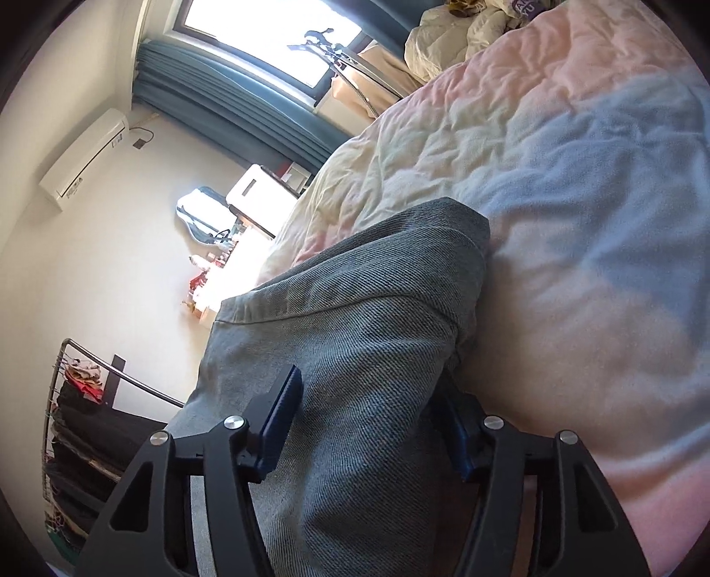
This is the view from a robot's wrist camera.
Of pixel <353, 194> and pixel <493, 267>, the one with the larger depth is pixel <353, 194>.
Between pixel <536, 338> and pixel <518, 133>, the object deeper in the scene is pixel <518, 133>.
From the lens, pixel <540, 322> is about 4 inches away.
